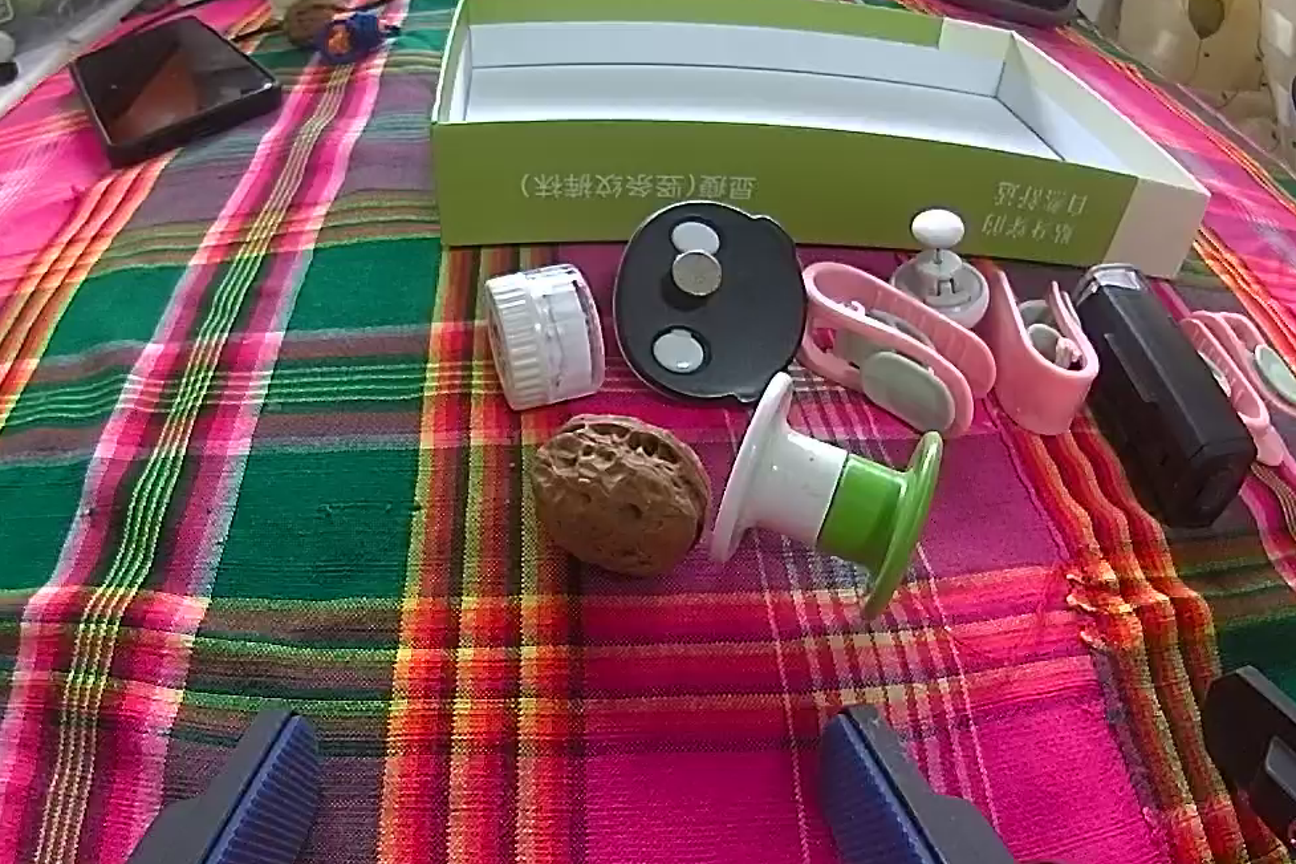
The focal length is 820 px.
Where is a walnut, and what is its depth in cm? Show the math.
Position in the image: (622, 497)
Edges: (532, 466), (706, 524)
Size in pixels = √((706 − 532)² + (524 − 466)²) = 183 px
Actual size ≈ 3.0 cm
Depth = focal length × actual size / size in pixels = 820 × 3.0 / 183 = 13.4 cm
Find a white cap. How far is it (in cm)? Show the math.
Position in the image: (543, 337)
Edges: (532, 268), (560, 402)
Size in pixels = √((560 − 532)² + (402 − 268)²) = 137 px
Actual size ≈ 2.7 cm
Depth = focal length × actual size / size in pixels = 820 × 2.7 / 137 = 16.2 cm
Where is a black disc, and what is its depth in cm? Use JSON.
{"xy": [709, 304], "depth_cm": 16.7}
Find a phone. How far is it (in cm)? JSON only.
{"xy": [171, 85], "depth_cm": 28.9}
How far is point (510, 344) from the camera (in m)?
0.150
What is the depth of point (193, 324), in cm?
19.4
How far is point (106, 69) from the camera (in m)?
0.311
